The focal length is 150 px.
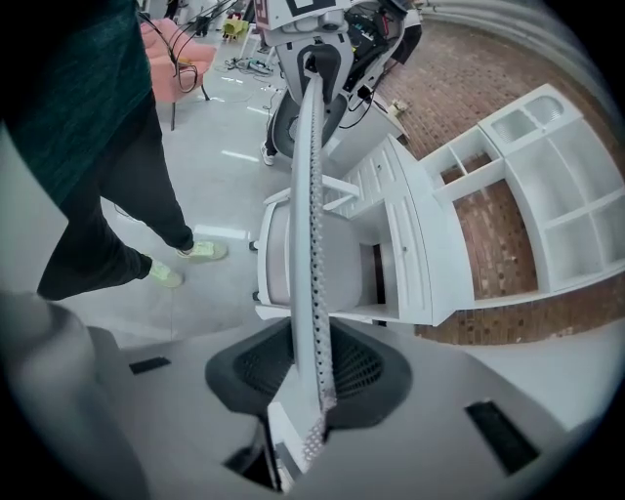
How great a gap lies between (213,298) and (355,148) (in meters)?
1.850

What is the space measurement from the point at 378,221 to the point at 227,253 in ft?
3.359

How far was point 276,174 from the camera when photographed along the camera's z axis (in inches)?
45.13

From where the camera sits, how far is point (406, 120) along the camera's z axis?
1185 mm

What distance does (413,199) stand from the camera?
567 mm

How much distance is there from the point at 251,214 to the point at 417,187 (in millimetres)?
1031

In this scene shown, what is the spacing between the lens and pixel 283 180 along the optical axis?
3.815 feet

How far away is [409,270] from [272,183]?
109.8 cm

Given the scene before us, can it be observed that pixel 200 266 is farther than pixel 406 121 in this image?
No

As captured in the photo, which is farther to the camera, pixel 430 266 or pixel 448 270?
pixel 448 270

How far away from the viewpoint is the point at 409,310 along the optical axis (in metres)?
0.501

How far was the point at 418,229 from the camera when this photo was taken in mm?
536

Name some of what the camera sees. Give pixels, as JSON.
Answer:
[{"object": "backrest", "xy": [311, 194]}]

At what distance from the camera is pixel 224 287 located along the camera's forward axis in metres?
0.779

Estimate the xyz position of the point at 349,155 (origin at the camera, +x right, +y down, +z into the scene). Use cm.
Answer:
(41.8, -101.7, 151.2)

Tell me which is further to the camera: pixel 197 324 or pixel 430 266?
pixel 197 324

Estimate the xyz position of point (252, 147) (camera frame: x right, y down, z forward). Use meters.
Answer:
(-0.527, -0.843, 1.097)

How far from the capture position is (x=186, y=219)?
753 mm
